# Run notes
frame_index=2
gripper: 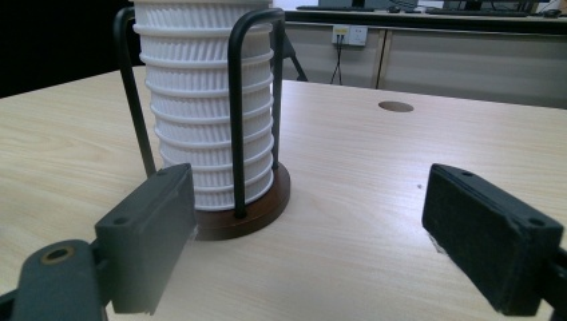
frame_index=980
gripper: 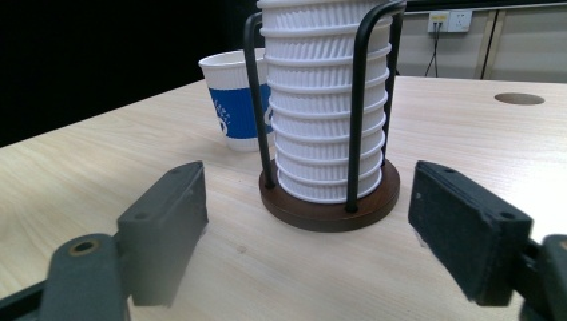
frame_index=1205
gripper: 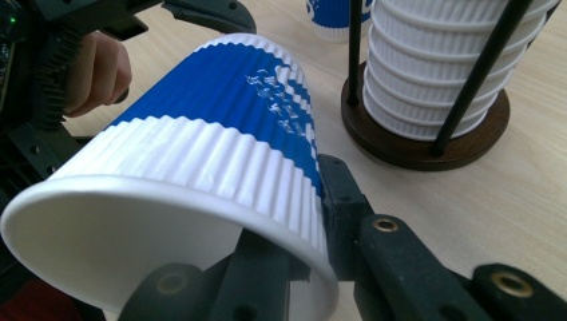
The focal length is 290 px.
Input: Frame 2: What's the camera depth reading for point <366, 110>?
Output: ~405 mm
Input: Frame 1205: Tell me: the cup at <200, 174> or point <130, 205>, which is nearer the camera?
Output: the cup at <200, 174>
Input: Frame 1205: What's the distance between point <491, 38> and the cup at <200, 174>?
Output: ~118 mm
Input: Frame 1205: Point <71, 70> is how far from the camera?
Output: ~137 mm
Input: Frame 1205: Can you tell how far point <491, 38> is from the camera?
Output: ~109 mm
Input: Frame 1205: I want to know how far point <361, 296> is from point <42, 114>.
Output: ~138 mm
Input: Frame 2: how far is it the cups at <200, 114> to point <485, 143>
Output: ~311 mm
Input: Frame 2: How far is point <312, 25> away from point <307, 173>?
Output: ~1472 mm
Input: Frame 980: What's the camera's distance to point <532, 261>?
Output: ~65 mm
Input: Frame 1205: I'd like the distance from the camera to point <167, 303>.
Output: ~49 mm
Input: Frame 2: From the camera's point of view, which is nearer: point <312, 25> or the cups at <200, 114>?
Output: the cups at <200, 114>
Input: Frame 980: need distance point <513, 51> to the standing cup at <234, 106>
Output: ~1532 mm
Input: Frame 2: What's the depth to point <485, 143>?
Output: ~316 mm
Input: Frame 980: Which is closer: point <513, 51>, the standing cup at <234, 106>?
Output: the standing cup at <234, 106>
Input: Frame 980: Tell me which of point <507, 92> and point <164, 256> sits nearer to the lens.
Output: point <164, 256>
